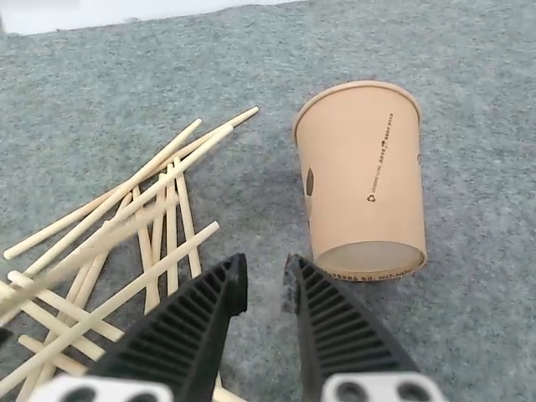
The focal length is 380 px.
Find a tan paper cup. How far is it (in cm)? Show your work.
Location: (356, 131)
Opposite edges: (355, 82), (363, 280)
Apparent size = √((363 − 355)² + (280 − 82)²) = 198 px
Real size ≈ 10.0 cm
Distance = focal length × real size ÷ apparent size = 380 × 10.0 ÷ 198 = 19.2 cm
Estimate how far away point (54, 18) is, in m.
0.36
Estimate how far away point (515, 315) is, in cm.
19.0
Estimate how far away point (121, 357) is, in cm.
8.4
